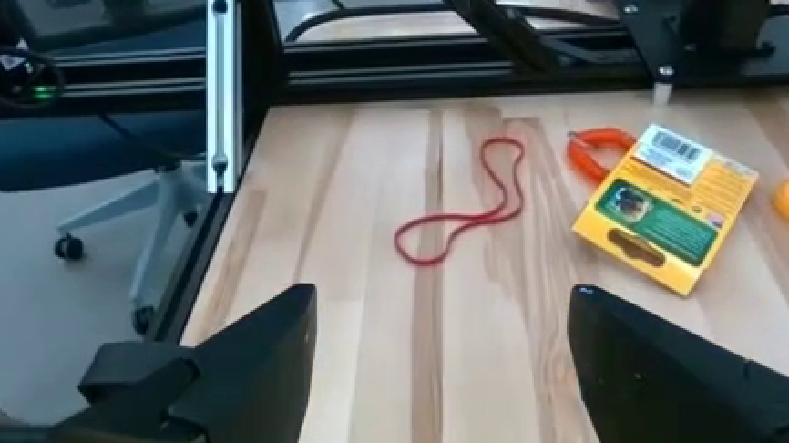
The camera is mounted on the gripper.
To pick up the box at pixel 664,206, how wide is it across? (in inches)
2.8
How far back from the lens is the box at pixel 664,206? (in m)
0.339
